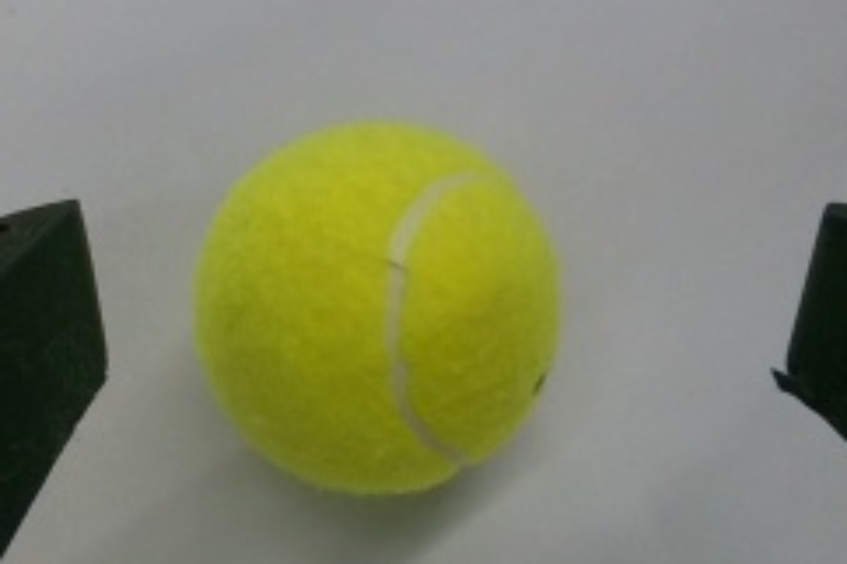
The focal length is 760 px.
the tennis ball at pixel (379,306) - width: 59 mm.
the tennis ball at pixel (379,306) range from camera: 109 mm.
